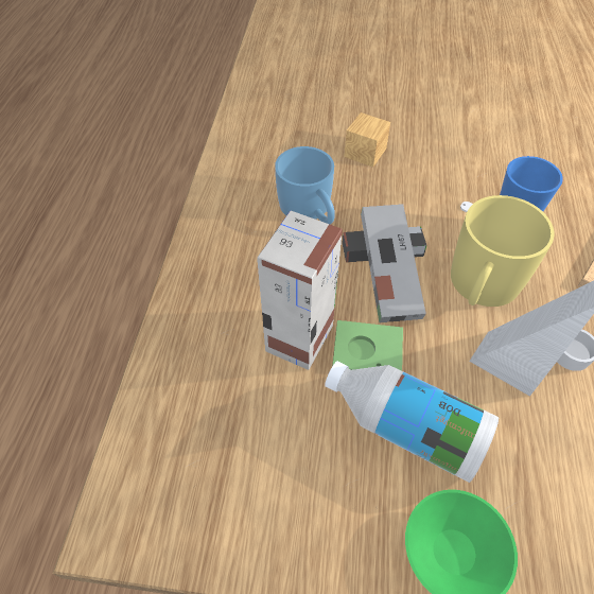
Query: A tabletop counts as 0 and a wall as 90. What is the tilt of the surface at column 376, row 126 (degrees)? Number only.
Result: 0
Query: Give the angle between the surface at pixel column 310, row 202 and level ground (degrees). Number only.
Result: 87
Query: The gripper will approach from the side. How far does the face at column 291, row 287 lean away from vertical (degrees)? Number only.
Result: 0
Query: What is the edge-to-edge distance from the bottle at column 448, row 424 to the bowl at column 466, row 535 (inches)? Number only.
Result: 0.4
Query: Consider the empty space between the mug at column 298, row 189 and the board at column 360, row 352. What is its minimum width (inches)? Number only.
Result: 5.6
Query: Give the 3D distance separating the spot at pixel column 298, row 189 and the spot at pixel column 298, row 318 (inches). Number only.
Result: 9.0
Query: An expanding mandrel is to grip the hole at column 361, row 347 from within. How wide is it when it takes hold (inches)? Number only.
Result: 1.3
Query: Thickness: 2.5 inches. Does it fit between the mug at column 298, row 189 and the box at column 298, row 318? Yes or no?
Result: Yes
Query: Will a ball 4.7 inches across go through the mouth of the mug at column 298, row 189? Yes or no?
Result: No
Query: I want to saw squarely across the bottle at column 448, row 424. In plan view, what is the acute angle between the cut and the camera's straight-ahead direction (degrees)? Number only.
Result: 30
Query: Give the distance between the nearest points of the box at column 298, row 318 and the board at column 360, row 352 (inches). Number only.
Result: 0.2
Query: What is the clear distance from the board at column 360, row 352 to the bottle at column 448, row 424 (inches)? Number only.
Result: 0.6
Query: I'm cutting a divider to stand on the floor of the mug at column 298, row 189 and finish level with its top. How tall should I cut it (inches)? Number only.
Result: 2.6
